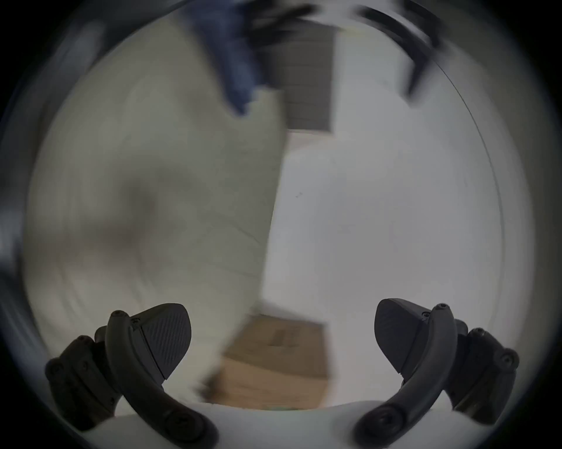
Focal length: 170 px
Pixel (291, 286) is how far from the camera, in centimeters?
The z-distance from the camera to pixel (291, 286) is 109.8 cm.
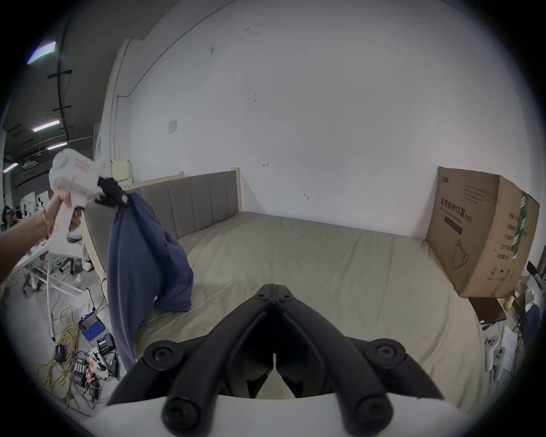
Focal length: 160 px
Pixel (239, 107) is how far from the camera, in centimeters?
The z-distance from the camera to pixel (239, 107) is 116.1 cm.
